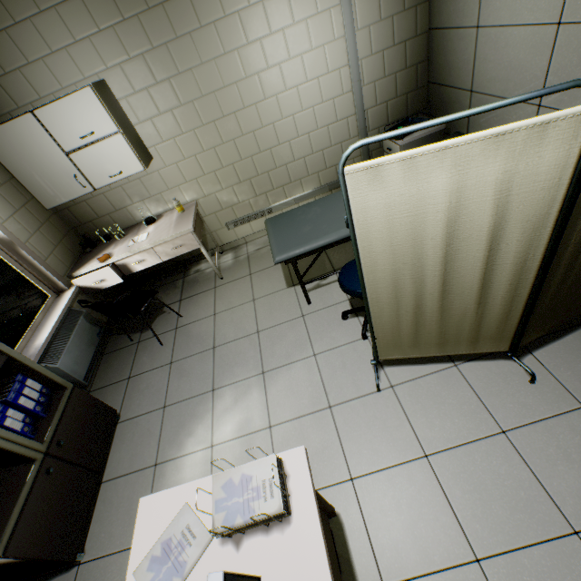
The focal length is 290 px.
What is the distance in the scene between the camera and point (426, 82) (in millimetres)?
3430

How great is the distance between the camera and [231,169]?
3.67m

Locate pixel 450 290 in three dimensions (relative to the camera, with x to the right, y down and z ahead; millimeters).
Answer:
(915, 3, 1659)

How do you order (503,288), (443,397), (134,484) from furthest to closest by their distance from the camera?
(134,484) > (443,397) > (503,288)

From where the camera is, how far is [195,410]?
2.61m

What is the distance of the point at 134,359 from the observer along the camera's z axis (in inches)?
131

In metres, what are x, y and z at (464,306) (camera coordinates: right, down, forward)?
(1.04, 0.09, 1.73)

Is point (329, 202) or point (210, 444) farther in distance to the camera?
point (329, 202)

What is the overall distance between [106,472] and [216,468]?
1.04 metres

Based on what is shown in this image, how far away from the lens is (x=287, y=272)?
141 inches

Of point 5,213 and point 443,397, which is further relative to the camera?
point 5,213

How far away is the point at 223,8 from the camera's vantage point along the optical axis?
2.73m

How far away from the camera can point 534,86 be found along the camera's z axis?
2.22m

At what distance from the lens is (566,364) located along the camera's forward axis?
1978 millimetres

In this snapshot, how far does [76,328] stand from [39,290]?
0.59 meters

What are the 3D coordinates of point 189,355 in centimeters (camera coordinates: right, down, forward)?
(-108, 70, 311)

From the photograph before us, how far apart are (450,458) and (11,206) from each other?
15.0ft

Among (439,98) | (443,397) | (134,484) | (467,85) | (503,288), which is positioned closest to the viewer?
(503,288)

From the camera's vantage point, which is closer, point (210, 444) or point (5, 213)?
point (210, 444)

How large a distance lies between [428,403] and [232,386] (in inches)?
64.1

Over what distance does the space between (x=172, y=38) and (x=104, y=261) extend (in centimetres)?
239

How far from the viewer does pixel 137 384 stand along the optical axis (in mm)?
3047

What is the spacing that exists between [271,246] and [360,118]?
2.08 meters
